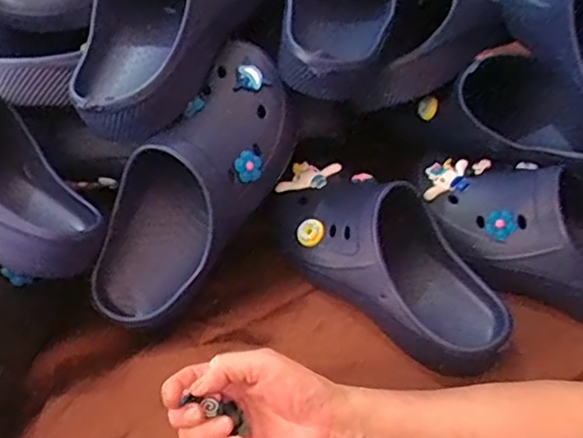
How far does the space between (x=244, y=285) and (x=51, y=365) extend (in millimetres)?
177

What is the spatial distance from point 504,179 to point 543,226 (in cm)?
7.0

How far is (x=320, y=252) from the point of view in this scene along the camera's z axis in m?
0.535

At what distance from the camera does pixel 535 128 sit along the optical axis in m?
0.589

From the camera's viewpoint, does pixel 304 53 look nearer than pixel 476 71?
Yes

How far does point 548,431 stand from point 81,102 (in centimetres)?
40.2

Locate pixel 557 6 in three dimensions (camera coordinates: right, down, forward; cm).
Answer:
(25.4, -20.4, 58.5)

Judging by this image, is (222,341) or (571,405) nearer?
(571,405)

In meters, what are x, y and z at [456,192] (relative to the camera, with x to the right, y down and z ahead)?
(0.155, -0.025, 0.574)

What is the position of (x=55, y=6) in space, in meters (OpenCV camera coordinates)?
(-0.257, -0.232, 0.667)

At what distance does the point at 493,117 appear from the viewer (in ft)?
1.919

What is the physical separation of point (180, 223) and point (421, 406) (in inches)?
9.78

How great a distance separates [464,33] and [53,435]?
50.6 centimetres

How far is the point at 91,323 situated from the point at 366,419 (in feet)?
0.821

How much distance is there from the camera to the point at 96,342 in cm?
51.6

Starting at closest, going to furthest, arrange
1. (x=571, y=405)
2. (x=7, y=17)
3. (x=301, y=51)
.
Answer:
(x=571, y=405) → (x=301, y=51) → (x=7, y=17)

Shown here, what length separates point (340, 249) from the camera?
52.2cm

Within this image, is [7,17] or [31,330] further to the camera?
[7,17]

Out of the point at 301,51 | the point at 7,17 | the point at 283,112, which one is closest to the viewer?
the point at 301,51

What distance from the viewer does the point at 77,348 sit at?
1.692ft

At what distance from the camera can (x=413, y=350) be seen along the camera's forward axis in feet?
1.641

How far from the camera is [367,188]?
0.534 m

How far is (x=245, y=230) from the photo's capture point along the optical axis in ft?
1.931
